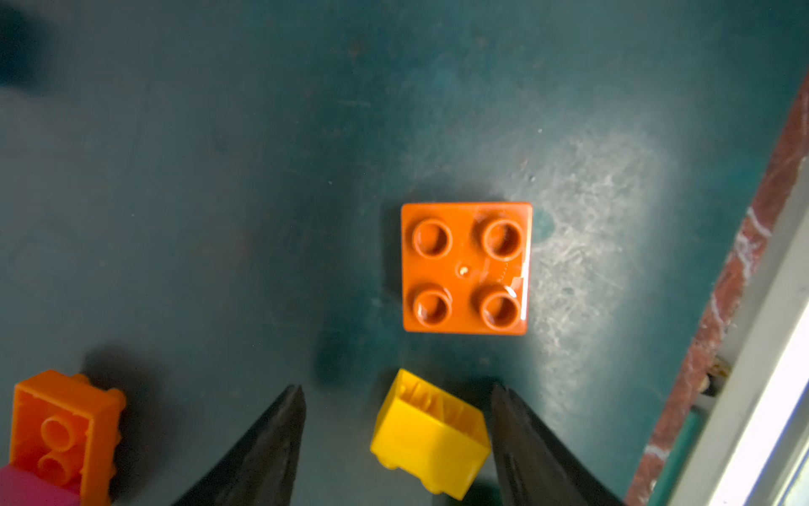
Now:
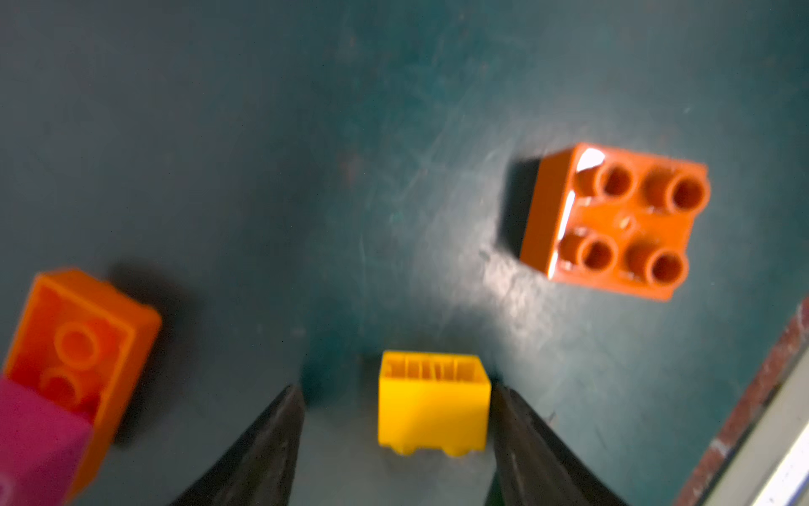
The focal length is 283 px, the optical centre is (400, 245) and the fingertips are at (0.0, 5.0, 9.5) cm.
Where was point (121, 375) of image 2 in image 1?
[92, 454]
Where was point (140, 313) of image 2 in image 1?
[102, 398]
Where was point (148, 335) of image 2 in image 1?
[112, 415]
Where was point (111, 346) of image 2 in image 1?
[81, 432]
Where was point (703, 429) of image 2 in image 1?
[633, 437]
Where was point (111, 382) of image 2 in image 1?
[85, 461]
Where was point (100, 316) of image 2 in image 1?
[66, 409]
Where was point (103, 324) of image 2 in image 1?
[70, 415]
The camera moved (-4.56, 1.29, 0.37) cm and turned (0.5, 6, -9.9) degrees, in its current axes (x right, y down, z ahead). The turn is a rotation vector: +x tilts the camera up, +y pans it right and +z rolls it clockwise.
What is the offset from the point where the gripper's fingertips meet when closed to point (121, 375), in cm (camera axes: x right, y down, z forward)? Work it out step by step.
In image 1: (92, 454)
Lens distortion: small
With the camera's turn undone = (92, 454) rotated by (-0.5, -6, 9.9) degrees = (-22, 421)
Shift in x = -22 − 121 = -143 px
Pixels from centre = -22 − 400 = -422 px
Depth = (focal length × move right − pixels from centre × move ahead) ÷ shift = (283 × (-4.56) − (-422) × 0.37) ÷ (-143) = (-1290.48 − (-156.14)) ÷ (-143) = -1134.34 ÷ (-143) = 7.9 cm
Right of the camera ≈ -7.8 cm
Down from the camera ≈ 3.4 cm
Offset = (right, down, depth) − fingertips = (-7.8, 3.4, 7.9) − (0.0, 5.0, 9.5) = (-7.8, -1.6, -1.6) cm
Would the fingertips close on that exact spot? no
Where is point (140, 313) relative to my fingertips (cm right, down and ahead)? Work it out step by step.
In image 1: (102, 398)
Lens distortion: small
With the camera's turn undone = (102, 398) rotated by (-0.5, -6, 9.9) degrees = (3, 358)
Shift in x = 3 − 140 = -137 px
Pixels from centre = 3 − 400 = -397 px
Depth = (focal length × move right − pixels from centre × move ahead) ÷ shift = (283 × (-4.56) − (-397) × 0.37) ÷ (-137) = (-1290.48 − (-146.89)) ÷ (-137) = -1143.59 ÷ (-137) = 8.3 cm
Right of the camera = (x − centre x) × depth ÷ focal length = (140 − 400) × 8.3 ÷ 283 = -7.6 cm
Down from the camera = (y − centre y) × depth ÷ focal length = (313 − 245) × 8.3 ÷ 283 = 2.0 cm
Offset = (right, down, depth) − fingertips = (-7.6, 2.0, 8.3) − (0.0, 5.0, 9.5) = (-7.6, -3.0, -1.2) cm
Would the fingertips close on that exact spot? no
